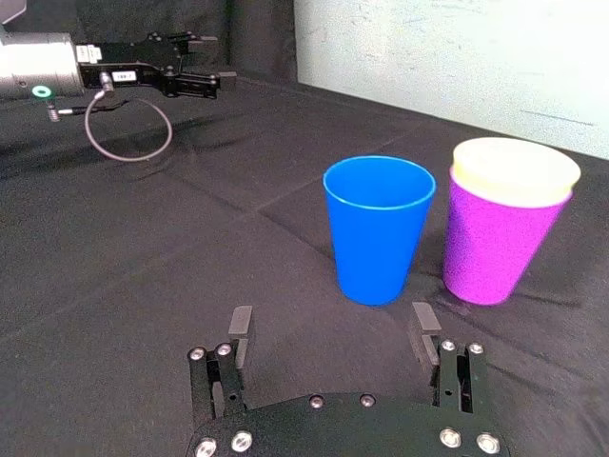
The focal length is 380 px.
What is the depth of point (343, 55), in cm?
94.1
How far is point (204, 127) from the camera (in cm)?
53.0
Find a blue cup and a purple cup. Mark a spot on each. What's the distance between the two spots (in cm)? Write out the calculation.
Blue cup: pixel (378, 229), depth ≈ 20.0 cm
Purple cup: pixel (500, 243), depth ≈ 20.6 cm
Offset in the image plane ≈ 6.9 cm
Depth offset = 20.6 - 20.0 = 0.6 cm
Distance = √(offset in the image plane² + depth offset²) = √(6.9² + 0.6²) = 6.9 cm
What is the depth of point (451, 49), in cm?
73.6
